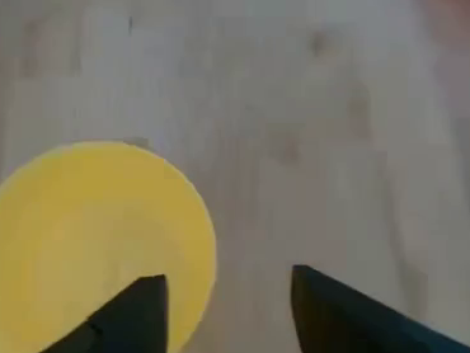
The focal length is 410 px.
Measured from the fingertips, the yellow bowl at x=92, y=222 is 14.0 cm away.
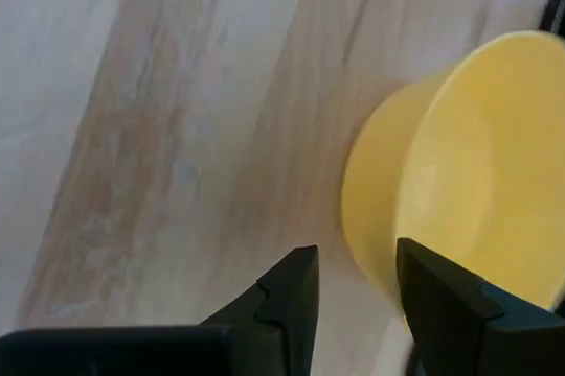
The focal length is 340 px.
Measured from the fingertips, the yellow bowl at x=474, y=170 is 9.8 cm away.
